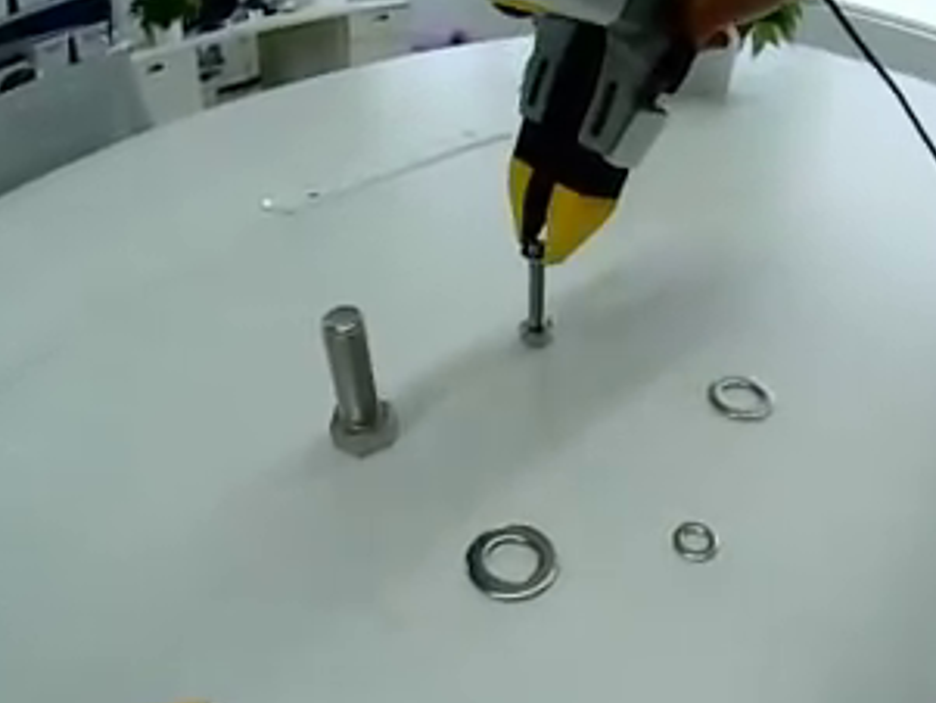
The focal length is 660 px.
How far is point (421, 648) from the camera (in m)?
0.219
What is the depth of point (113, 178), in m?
0.630
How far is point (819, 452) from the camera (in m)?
0.308
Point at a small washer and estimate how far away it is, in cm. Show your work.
Position in the image: (499, 539)
Edge pixels: (467, 570), (553, 556)
Apparent size = √((553 − 467)² + (570 − 556)²) = 87 px
True size ≈ 3.4 cm
Depth = focal length × true size ÷ apparent size = 660 × 3.4 ÷ 87 = 25.8 cm
